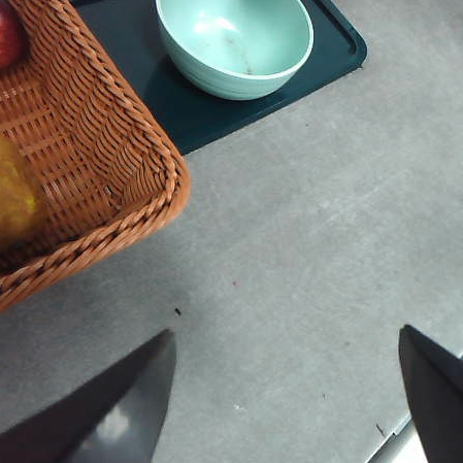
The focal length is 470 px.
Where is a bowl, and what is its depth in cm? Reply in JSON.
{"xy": [238, 36], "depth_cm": 41.6}
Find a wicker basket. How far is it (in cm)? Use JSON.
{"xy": [112, 175], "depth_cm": 31.0}
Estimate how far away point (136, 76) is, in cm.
36.9
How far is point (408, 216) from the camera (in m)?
0.406
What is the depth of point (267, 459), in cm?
29.0
